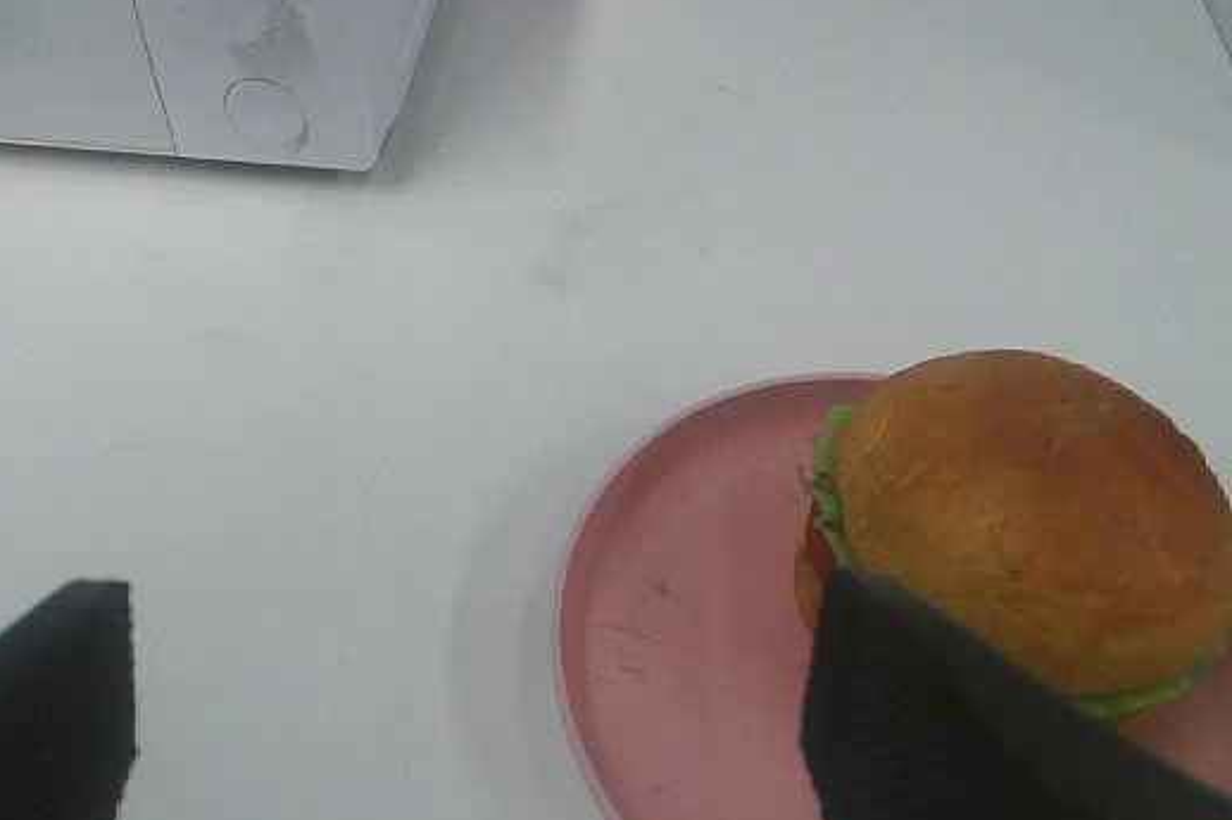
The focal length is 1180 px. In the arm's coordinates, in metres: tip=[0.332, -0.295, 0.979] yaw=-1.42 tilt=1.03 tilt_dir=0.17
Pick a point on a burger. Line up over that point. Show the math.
Burger: pixel (1031, 505)
Going straight down, the gripper lands: below the image
Error right in the image ≈ 0.136 m
Error up in the image ≈ 0.100 m
Image right, in the arm's axes = (cos(yaw), sin(yaw)) = (cos(-1.42), sin(-1.42)) = (0.150, -0.989)
Image up, in the arm's axes = (-sin(yaw), cos(yaw)) = (0.989, 0.150)
Move = error right * image right + error up * image up = 0.136 * (0.150, -0.989) + 0.100 * (0.989, 0.150) = (0.119, -0.120) m
New position = tip + move = (0.332, -0.295) + (0.119, -0.120) = (0.451, -0.415) m
Length of the move = sqrt(0.119^2 + (-0.120)^2) = 0.169 m
Already lined up (within 0.02 m)? 0.169 >= 0.02, so no
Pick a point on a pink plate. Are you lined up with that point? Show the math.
Pink plate: pixel (671, 664)
Going straight down, the gripper lands: below the image
Error right in the image ≈ 0.062 m
Error up in the image ≈ 0.107 m
Image right, in the arm's axes = (cos(yaw), sin(yaw)) = (cos(-1.42), sin(-1.42)) = (0.150, -0.989)
Image up, in the arm's axes = (-sin(yaw), cos(yaw)) = (0.989, 0.150)
Move = error right * image right + error up * image up = 0.062 * (0.150, -0.989) + 0.107 * (0.989, 0.150) = (0.115, -0.045) m
New position = tip + move = (0.332, -0.295) + (0.115, -0.045) = (0.447, -0.340) m
Length of the move = sqrt(0.115^2 + (-0.045)^2) = 0.123 m
Lined up (within 0.02 m)? 0.123 >= 0.02, so no
